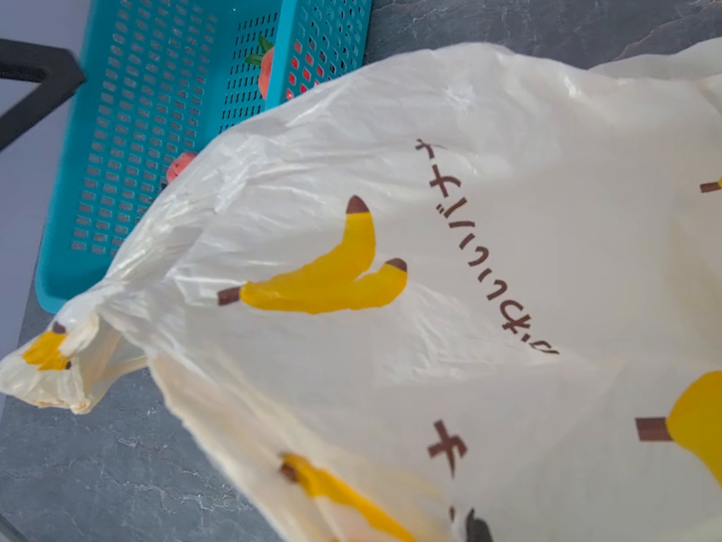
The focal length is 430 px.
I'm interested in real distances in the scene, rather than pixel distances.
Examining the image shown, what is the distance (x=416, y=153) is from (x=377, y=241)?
0.032 meters

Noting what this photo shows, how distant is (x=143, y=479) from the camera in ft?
1.615

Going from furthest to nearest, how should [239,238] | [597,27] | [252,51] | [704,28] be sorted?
[252,51] > [597,27] > [704,28] > [239,238]

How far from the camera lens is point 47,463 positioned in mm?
613

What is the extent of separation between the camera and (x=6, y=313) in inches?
28.64

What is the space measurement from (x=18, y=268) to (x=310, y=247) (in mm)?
743

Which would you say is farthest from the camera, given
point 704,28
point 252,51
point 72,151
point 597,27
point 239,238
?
point 252,51

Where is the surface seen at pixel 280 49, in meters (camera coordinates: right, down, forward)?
(-0.044, -0.125, 0.290)

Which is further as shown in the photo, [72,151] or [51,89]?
[72,151]

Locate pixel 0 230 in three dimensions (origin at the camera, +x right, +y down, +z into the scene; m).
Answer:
(-0.470, -0.047, 0.720)

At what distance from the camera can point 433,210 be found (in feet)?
0.479

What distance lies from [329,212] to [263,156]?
0.029 m

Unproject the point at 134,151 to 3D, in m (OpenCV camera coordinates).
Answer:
(-0.201, -0.102, 0.472)

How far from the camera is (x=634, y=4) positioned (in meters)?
0.260

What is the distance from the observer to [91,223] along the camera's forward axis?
0.449 m

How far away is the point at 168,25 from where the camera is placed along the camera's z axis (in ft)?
1.608

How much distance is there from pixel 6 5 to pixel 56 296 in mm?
493

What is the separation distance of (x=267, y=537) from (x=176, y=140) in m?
0.363

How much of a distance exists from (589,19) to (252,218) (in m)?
0.272

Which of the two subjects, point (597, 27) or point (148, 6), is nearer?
point (597, 27)

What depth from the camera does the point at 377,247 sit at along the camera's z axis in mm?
141

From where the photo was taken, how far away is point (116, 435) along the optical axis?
1.748 ft
